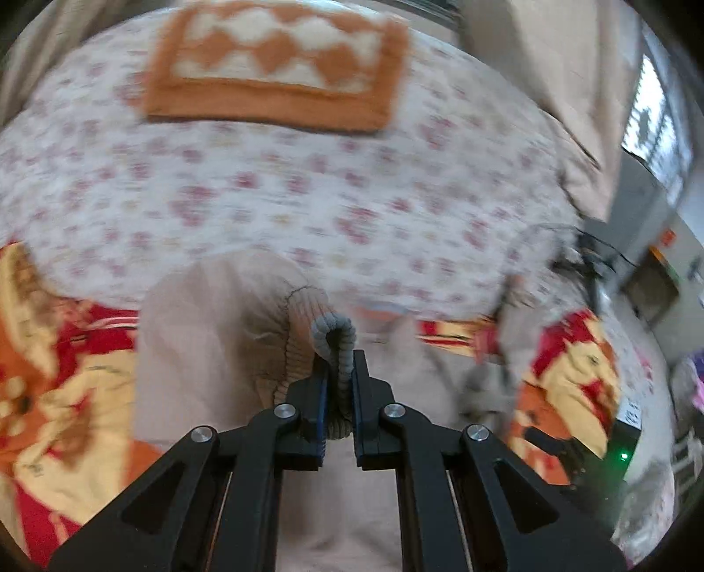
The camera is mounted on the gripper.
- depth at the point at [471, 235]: 480 millimeters
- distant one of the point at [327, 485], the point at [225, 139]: the point at [225, 139]
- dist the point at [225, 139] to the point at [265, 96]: 85 millimeters
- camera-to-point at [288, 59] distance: 276 millimeters
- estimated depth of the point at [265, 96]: 298 millimeters
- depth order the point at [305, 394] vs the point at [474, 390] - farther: the point at [474, 390]
